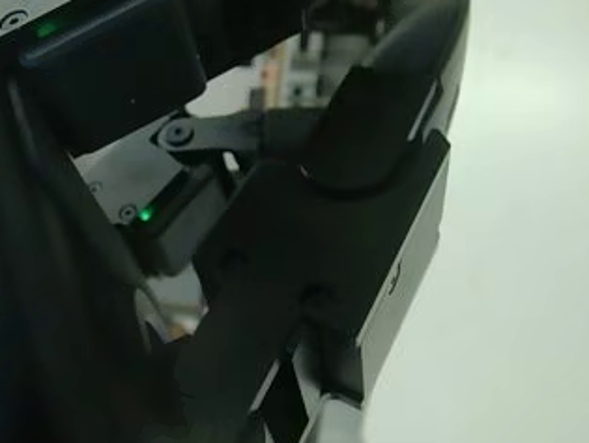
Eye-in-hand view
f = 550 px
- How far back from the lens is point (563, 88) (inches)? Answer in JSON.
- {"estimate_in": 15.6}
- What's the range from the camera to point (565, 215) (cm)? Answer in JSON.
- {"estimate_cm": 38.7}
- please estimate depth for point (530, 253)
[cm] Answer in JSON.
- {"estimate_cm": 42.5}
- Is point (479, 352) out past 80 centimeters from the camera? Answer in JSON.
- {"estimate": false}
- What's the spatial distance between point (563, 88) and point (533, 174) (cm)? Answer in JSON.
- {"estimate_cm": 6.1}
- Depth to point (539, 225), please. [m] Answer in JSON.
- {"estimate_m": 0.416}
